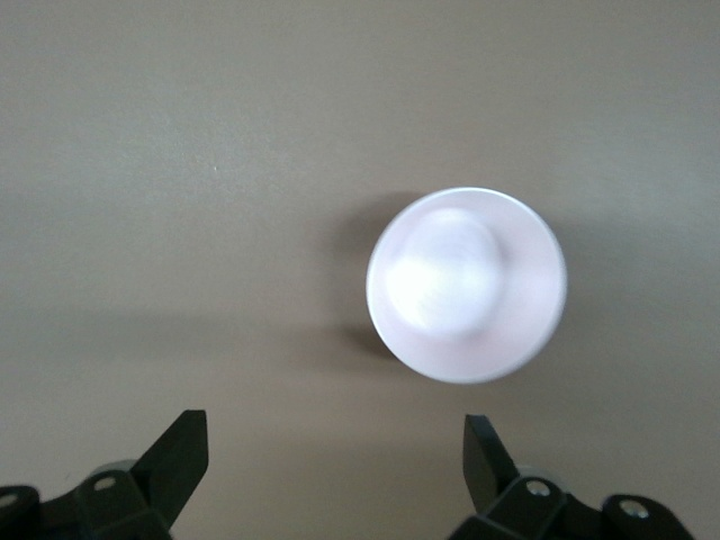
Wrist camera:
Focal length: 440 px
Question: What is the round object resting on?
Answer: A plain greyish-beige surface.

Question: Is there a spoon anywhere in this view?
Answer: No, there isn't.

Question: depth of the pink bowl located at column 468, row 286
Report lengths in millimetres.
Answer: approximately 303 mm

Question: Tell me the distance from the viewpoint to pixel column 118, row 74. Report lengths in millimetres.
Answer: approximately 282 mm

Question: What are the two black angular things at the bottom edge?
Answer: They look like the fingers of the gripper.

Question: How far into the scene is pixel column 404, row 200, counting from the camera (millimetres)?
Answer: approximately 300 mm

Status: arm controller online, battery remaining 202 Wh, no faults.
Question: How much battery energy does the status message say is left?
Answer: The status message says 202 Wh remains.

